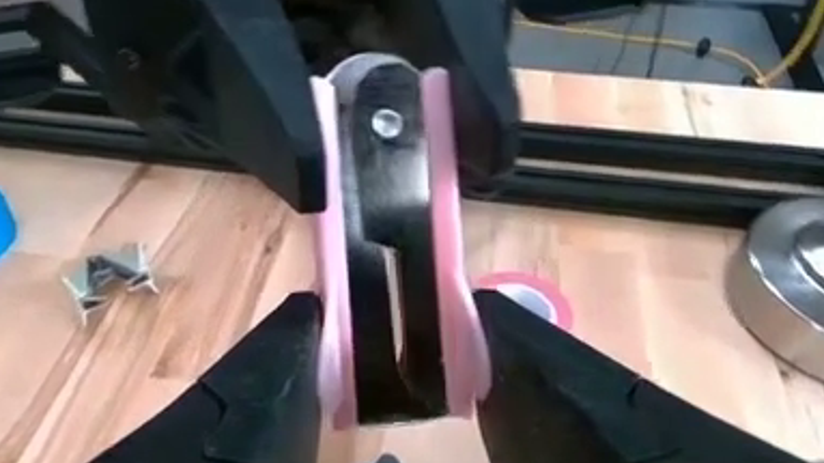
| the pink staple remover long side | 6 centimeters |
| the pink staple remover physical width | 2 centimeters |
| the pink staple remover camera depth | 11 centimeters |
